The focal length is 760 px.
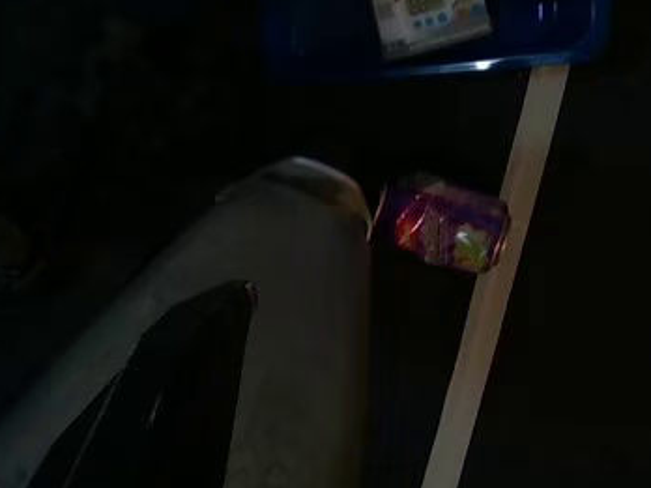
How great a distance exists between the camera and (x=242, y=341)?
112mm

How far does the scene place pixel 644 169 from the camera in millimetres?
606

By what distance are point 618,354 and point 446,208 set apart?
0.706ft

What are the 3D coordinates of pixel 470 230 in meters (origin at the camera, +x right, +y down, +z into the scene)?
(0.115, -0.011, 0.583)

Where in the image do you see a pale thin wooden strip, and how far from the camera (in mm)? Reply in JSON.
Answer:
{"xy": [476, 346], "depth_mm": 657}

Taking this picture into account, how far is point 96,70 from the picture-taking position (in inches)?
25.21

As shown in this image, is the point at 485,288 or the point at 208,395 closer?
the point at 208,395

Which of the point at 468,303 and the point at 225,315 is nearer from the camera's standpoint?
the point at 225,315

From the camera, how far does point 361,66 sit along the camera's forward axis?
1.935 feet

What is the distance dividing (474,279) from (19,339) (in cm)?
39.8

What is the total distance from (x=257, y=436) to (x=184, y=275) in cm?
5.1

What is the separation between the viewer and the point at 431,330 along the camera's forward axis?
0.660 m

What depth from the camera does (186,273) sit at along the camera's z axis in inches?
7.02

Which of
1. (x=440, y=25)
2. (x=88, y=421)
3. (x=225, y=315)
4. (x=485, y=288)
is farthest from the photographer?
(x=485, y=288)

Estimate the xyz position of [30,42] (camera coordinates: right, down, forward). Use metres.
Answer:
(-0.251, -0.174, 0.651)

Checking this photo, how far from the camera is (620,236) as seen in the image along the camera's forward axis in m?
0.621

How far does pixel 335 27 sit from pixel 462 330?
0.284 m

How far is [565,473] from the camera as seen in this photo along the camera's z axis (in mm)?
676
